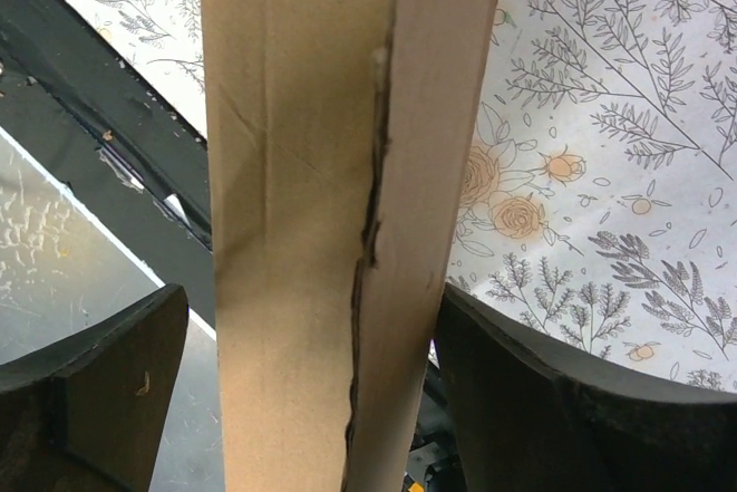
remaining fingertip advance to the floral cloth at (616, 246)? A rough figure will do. 9 centimetres
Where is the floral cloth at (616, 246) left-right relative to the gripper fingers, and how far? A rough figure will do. right 18 centimetres
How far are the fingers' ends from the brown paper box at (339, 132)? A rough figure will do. 6 centimetres
